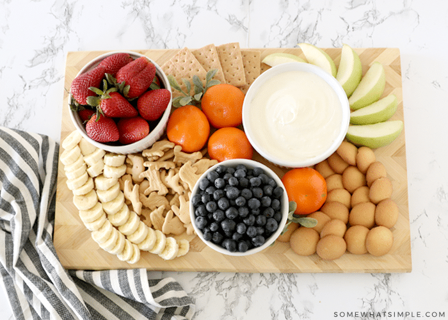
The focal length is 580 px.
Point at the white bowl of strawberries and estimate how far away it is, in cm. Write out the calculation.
Position in the image: (121, 102)
Edges: (91, 60), (150, 144)
Size in the image = sqrt((150 - 91)**2 + (144 - 60)**2) = 103 px
Physical size ~ 13.4 cm
Distance = focal length * physical size / size in the image = 580 * 13.4 / 103 = 75.5 cm
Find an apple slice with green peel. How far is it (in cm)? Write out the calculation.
Position in the image: (374, 134)
Edges: (346, 137), (402, 129)
Size in the image = sqrt((402 - 346)**2 + (137 - 129)**2) = 57 px
Physical size ~ 7.8 cm
Distance = focal length * physical size / size in the image = 580 * 7.8 / 57 = 79.4 cm
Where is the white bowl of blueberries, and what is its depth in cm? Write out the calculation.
Position in the image: (239, 207)
Edges: (192, 220), (287, 194)
Size in the image = sqrt((287 - 192)**2 + (220 - 194)**2) = 98 px
Physical size ~ 12.1 cm
Distance = focal length * physical size / size in the image = 580 * 12.1 / 98 = 71.6 cm
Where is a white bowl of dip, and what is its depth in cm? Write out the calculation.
Position in the image: (295, 114)
Edges: (242, 117), (349, 112)
Size in the image = sqrt((349 - 242)**2 + (117 - 112)**2) = 107 px
Physical size ~ 14.1 cm
Distance = focal length * physical size / size in the image = 580 * 14.1 / 107 = 76.4 cm
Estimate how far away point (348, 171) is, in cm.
80.6
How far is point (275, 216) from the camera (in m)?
0.72
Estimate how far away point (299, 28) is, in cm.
89.6
